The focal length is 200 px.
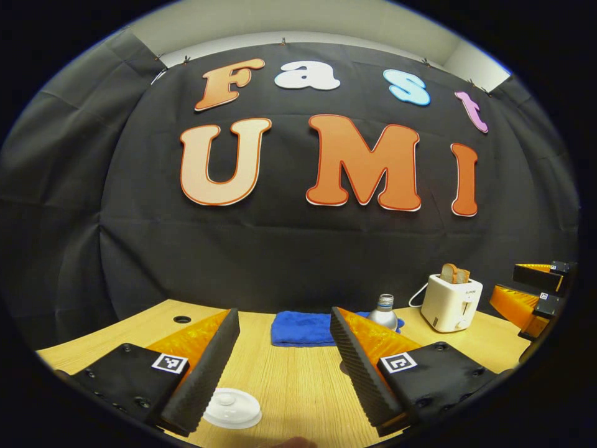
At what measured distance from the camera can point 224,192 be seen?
567 millimetres

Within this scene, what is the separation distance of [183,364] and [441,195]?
0.722 metres

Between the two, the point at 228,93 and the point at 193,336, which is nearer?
the point at 193,336

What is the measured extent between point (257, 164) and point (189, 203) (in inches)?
10.20

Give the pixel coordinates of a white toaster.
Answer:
(452, 302)

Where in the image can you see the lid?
(231, 408)

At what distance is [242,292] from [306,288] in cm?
20.5

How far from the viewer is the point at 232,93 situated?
1.806ft

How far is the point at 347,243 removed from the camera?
57.1cm

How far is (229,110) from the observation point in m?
0.557

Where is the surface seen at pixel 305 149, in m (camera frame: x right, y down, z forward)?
(0.025, -0.254, 0.556)

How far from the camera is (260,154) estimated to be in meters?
0.560

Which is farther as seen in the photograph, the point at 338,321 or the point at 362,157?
the point at 362,157

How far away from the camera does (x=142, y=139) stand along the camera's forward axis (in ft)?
1.738

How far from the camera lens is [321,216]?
1.864 feet

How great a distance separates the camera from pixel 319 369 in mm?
305

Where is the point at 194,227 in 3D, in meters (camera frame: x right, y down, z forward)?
(-0.331, 0.011, 0.572)

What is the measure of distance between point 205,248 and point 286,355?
43.1 centimetres
